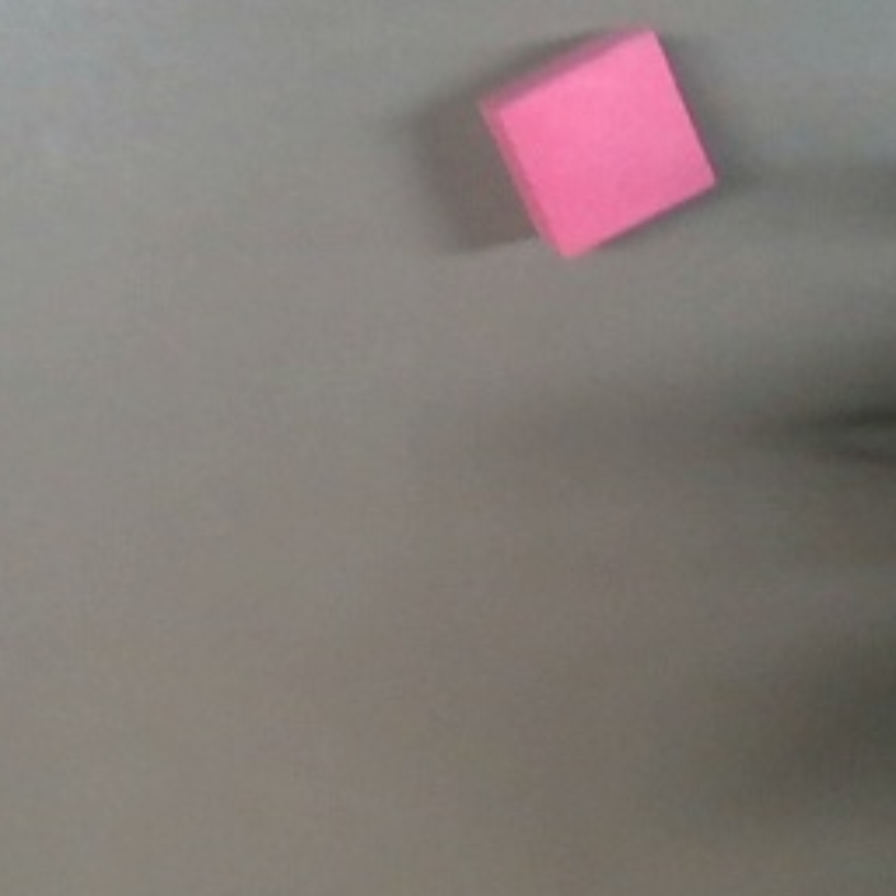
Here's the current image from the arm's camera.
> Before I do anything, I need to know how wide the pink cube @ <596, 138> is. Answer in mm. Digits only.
63
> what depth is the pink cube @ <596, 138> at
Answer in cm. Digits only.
47.5
